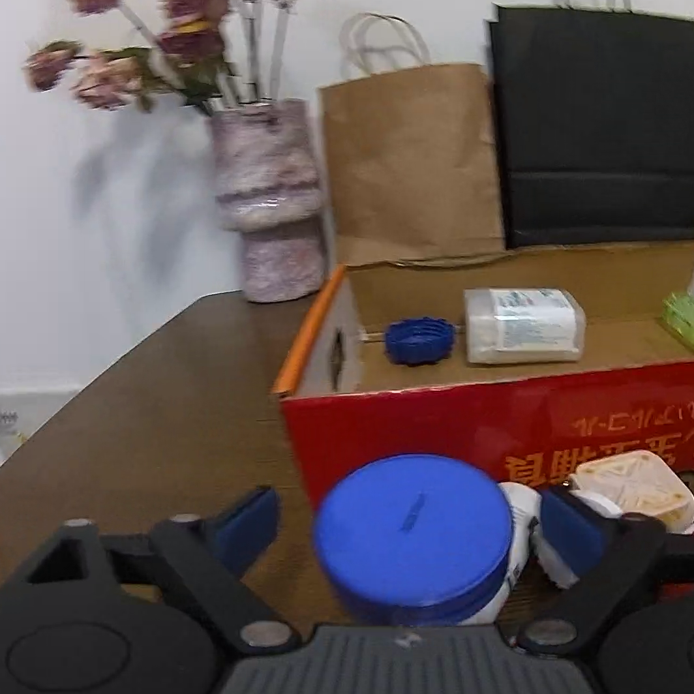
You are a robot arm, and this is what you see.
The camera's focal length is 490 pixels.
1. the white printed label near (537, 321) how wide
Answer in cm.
It measures about 5.5 centimetres.
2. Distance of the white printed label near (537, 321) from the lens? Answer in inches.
The white printed label near (537, 321) sits about 12.7 inches away.
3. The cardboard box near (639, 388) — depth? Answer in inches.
It's about 7.3 inches away.
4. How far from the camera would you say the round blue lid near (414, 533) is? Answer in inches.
The round blue lid near (414, 533) sits about 5.8 inches away.
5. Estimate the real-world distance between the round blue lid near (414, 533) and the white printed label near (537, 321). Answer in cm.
approx 21.2 centimetres
